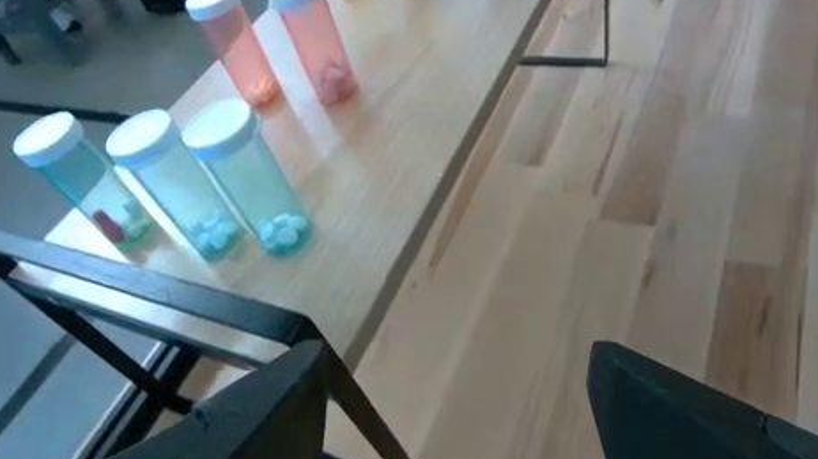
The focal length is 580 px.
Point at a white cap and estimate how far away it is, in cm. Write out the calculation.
Position in the image: (50, 137)
Opposite edges: (21, 159), (75, 119)
Apparent size = sqrt((75 - 21)**2 + (159 - 119)**2) = 67 px
Actual size ~ 2.6 cm
Distance = focal length * actual size / apparent size = 580 * 2.6 / 67 = 22.5 cm
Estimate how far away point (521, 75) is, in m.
0.522
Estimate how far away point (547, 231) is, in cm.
40.0
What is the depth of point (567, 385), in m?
0.325
